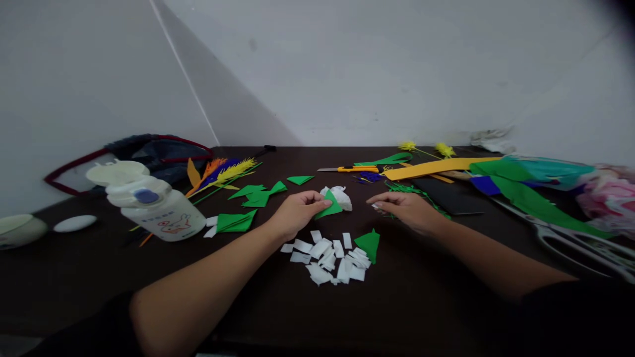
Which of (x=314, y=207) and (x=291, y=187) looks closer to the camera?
(x=314, y=207)

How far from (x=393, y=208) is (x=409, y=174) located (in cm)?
28.9

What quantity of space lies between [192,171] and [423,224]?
60.6 centimetres

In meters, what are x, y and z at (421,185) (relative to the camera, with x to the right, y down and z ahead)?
(0.290, 0.033, 0.429)

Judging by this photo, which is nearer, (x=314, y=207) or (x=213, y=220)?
(x=314, y=207)

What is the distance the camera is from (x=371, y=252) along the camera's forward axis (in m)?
0.257

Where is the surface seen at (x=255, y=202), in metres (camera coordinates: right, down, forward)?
(-0.153, 0.083, 0.381)

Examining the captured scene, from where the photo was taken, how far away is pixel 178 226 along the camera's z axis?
26.7 cm

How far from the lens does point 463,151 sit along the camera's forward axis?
2.481 ft

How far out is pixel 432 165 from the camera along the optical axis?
1.713 feet

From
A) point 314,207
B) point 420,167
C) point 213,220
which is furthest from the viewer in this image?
point 420,167

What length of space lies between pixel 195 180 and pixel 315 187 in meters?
0.364

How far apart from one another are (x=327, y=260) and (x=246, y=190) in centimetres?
31.0

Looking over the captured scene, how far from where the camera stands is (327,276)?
0.219 metres

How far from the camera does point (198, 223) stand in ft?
0.979

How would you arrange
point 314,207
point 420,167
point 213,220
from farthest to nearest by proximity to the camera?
point 420,167 → point 213,220 → point 314,207

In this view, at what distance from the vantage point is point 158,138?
0.505 m

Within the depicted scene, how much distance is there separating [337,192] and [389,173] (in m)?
0.215

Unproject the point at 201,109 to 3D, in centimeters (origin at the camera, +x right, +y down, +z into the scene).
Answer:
(-51.8, -40.4, 69.7)

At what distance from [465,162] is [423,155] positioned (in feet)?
0.468

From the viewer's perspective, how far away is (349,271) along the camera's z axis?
0.742ft

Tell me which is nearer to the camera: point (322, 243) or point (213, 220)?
point (322, 243)

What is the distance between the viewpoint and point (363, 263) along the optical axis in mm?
234
